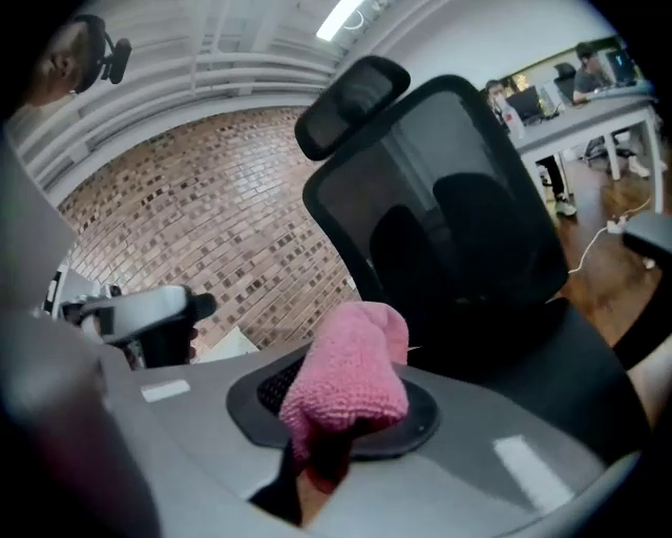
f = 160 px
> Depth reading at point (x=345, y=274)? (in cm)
about 127.3 cm
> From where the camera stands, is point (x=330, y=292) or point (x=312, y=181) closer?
point (x=312, y=181)
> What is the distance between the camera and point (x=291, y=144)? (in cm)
about 121.8 cm
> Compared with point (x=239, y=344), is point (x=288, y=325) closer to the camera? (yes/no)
no
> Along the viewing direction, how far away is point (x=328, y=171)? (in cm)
about 40.3 cm
